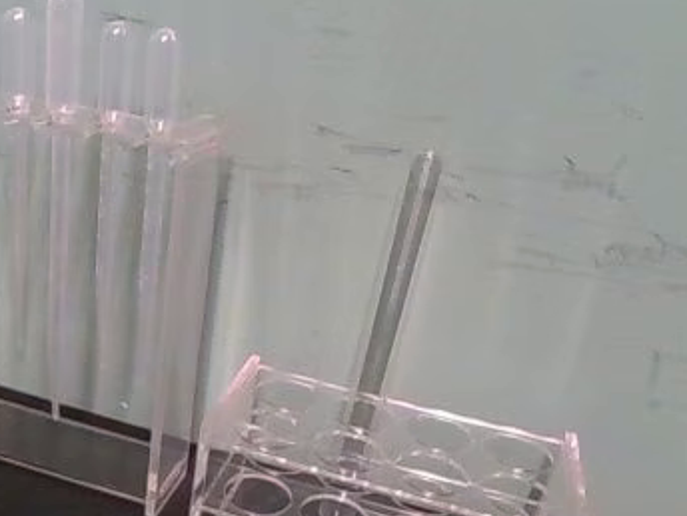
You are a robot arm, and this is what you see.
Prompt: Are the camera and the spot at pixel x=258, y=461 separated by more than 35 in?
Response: No.

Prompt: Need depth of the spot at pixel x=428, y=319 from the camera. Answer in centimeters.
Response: 38.1 cm, roughly.

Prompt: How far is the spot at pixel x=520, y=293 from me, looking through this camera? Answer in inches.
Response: 14.5 in, roughly.

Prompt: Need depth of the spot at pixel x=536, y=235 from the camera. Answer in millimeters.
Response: The spot at pixel x=536, y=235 sits about 360 mm away.

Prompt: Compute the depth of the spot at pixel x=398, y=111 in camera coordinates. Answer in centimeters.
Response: The depth is 35.7 cm.

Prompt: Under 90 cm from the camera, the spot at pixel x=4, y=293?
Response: Yes.

